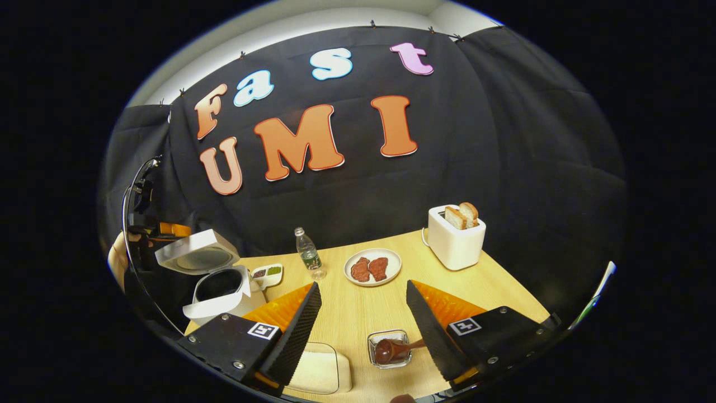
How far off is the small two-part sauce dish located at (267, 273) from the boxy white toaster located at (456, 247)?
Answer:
A string stretched from the boxy white toaster located at (456, 247) to the small two-part sauce dish located at (267, 273) would measure 0.690 metres.
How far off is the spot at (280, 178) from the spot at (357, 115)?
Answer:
A string stretched from the spot at (357, 115) to the spot at (280, 178) would measure 0.446 metres.
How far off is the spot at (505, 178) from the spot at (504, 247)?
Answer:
A string stretched from the spot at (504, 247) to the spot at (505, 178) would measure 0.409 metres.
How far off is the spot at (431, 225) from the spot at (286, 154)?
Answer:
A string stretched from the spot at (286, 154) to the spot at (431, 225) would measure 0.647 metres.
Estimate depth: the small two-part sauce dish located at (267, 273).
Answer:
In this image, the depth of the small two-part sauce dish located at (267, 273) is roughly 0.605 metres.
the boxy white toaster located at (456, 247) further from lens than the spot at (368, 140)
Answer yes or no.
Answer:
No.
